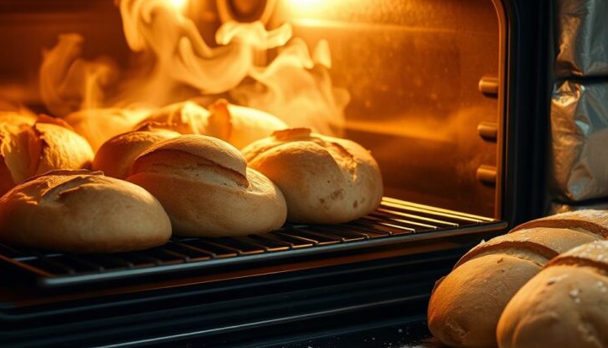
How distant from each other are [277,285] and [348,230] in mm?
194

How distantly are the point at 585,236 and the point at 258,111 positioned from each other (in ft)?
2.38

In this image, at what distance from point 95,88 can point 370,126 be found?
0.47 meters

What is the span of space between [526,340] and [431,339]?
8.0 inches

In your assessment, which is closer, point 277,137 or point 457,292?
point 457,292

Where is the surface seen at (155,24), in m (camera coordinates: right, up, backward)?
(-0.25, 0.25, -1.87)

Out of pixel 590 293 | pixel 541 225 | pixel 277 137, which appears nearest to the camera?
pixel 590 293

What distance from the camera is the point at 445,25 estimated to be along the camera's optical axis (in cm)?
161

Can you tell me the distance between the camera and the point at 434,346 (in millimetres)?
1255

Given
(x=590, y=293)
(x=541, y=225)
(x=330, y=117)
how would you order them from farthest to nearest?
(x=330, y=117) → (x=541, y=225) → (x=590, y=293)

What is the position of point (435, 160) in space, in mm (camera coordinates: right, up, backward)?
(199, 21, -1675)

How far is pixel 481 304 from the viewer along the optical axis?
3.91 feet

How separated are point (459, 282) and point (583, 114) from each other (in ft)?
1.29

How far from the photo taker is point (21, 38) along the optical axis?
1765 millimetres

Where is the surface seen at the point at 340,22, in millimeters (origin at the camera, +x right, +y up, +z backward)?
(60, 249, -1820)

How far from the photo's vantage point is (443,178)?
167 cm

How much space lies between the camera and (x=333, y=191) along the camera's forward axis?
4.81 ft

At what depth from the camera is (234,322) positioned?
1.27 m

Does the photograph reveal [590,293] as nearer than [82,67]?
Yes

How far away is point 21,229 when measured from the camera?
1.26 m

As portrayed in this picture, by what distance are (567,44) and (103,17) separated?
78 centimetres

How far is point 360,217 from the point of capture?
153cm

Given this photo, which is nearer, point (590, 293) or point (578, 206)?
point (590, 293)
